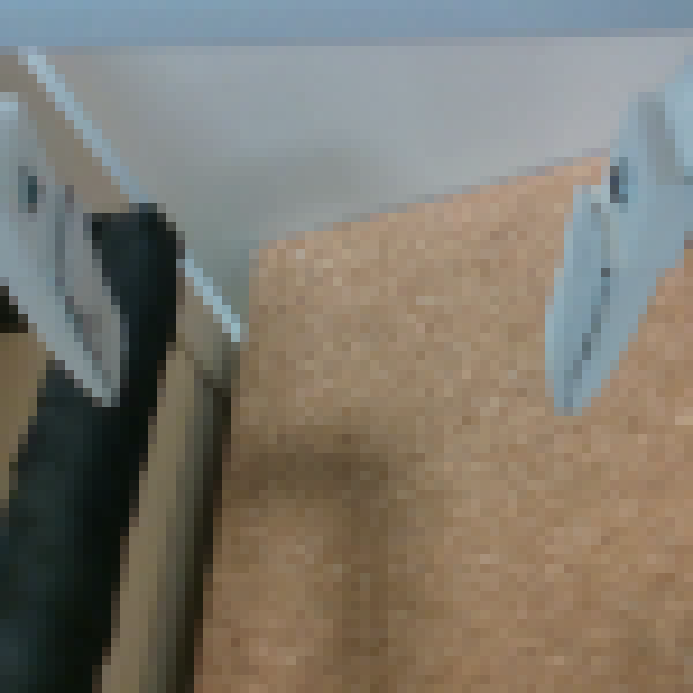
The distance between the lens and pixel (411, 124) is 46cm.
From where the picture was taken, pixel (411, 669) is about 34cm away.
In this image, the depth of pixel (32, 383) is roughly 35cm.
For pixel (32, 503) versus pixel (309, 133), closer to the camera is pixel (32, 503).
